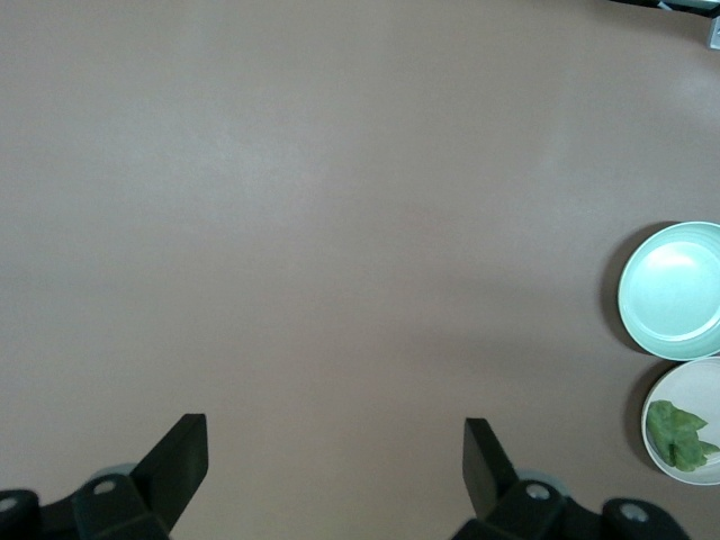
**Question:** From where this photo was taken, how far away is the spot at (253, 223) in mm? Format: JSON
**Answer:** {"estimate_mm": 618}

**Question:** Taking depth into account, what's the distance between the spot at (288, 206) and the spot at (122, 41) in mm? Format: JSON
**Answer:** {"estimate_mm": 315}

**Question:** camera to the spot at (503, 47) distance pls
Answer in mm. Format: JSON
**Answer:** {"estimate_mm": 587}

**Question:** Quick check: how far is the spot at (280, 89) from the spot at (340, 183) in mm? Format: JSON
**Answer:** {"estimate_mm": 151}

